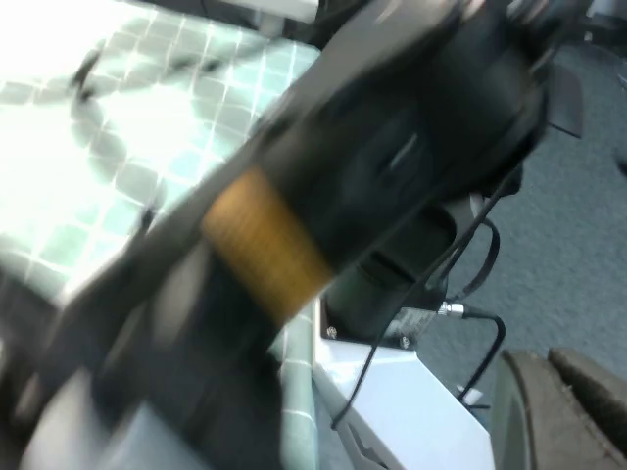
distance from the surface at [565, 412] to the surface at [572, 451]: 0.01 meters
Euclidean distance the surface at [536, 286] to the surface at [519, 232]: 0.20 meters
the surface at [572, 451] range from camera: 0.08 meters
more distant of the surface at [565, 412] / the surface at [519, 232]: The surface at [519, 232]
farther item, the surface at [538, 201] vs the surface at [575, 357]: The surface at [538, 201]
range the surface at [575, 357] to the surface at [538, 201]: 1.91 meters
